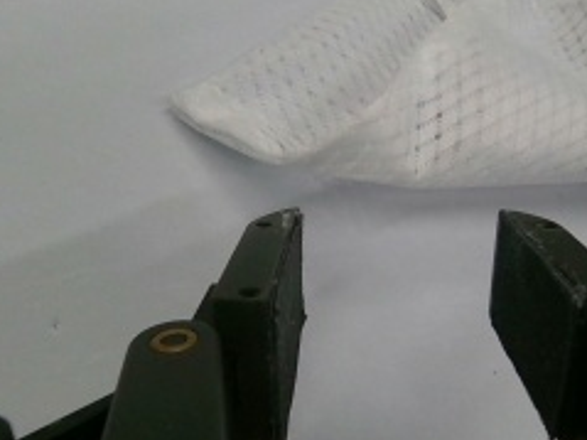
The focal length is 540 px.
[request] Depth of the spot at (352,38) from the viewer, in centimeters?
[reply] Approximately 19.0 centimeters
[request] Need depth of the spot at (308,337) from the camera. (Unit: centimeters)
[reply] Approximately 14.2 centimeters
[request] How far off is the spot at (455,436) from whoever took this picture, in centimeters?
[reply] Approximately 14.0 centimeters
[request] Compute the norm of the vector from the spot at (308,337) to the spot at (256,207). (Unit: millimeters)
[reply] Approximately 39 millimeters
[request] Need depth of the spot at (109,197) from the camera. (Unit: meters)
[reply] Approximately 0.145 meters
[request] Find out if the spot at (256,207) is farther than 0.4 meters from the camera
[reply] No
